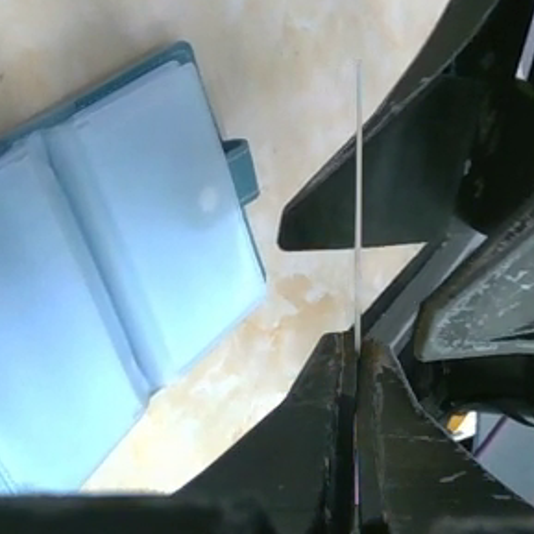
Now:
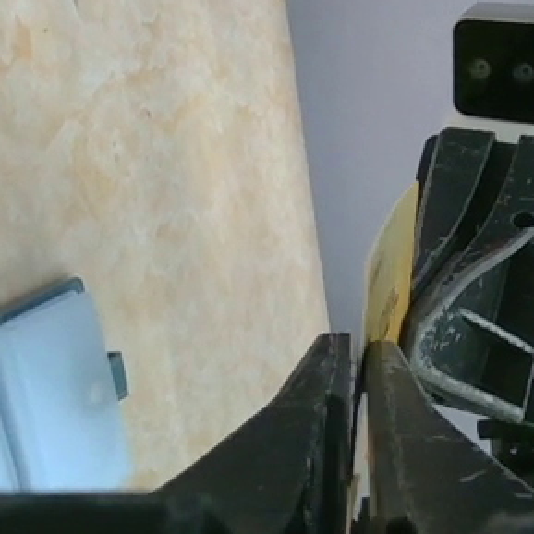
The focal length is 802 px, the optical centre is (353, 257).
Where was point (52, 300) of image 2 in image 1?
[144, 77]
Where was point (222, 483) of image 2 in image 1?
on the gripper
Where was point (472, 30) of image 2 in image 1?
moved
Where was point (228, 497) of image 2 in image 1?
on the gripper
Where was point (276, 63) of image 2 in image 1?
out of view
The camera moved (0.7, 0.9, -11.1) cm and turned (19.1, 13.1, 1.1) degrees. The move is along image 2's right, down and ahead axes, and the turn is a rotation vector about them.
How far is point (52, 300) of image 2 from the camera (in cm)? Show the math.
Match in image 1: (144, 77)
Lens distortion: small
With the camera's turn undone = (144, 77) rotated by (-19.1, -13.1, -1.1) degrees = (-65, 351)
Disparity in x = -65 - 52 = -117 px
Pixels from centre = -65 - 353 = -418 px
Depth = (focal length * move right - pixels from centre * move ahead) / disparity = (802 * 0.7 - (-418) * (-11.1)) / (-117) = (561.4 - 4639.8) / (-117) = -4078.4 / (-117) = 34.9 cm
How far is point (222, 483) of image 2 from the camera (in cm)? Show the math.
Match in image 1: it moves with the camera, so can't triangulate
Depth by eye ≈ 8.0 cm
